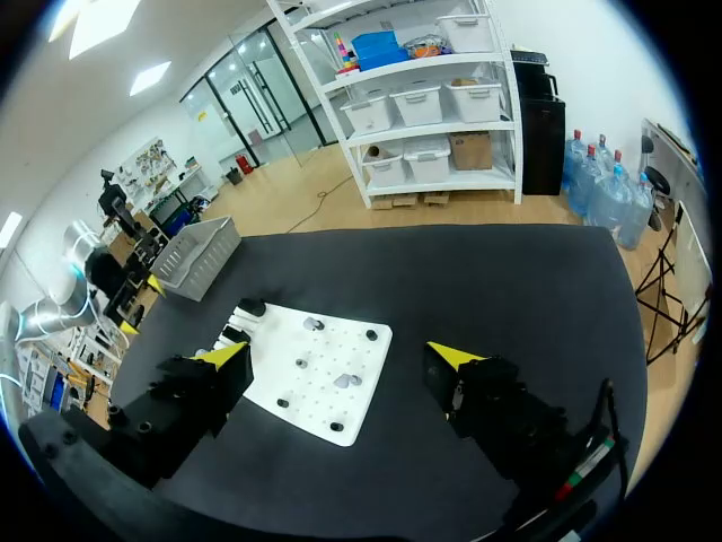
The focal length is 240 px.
Along the camera's viewing axis, point (227, 268) is 55.4 cm out.
Along the camera's viewing axis, point (225, 148) is 393.9 cm out.
Along the camera's viewing axis, the board seen at (317, 374) is 27.8 cm out.
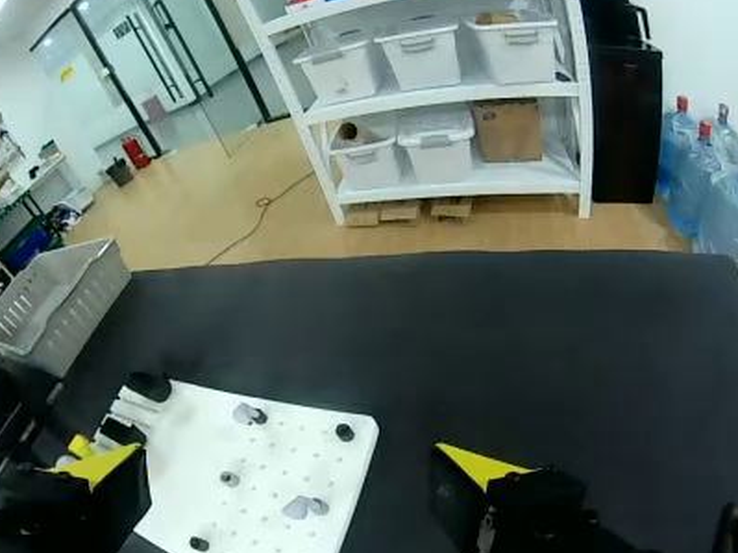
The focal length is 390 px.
Along the camera's viewing axis, point (132, 461) is 7.8 cm out.
Along the camera's viewing axis, point (126, 47) is 304.3 cm out.
Along the camera's viewing axis, the board seen at (289, 531) is 22.9 cm out.
